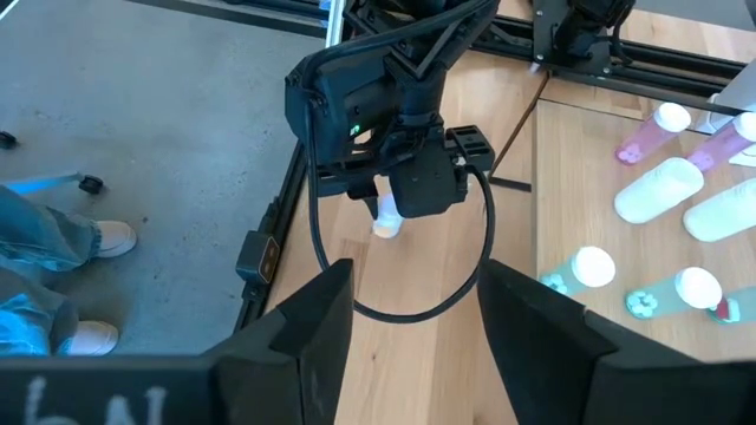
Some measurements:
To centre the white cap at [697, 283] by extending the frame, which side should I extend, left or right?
Right
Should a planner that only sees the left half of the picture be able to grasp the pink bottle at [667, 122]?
No
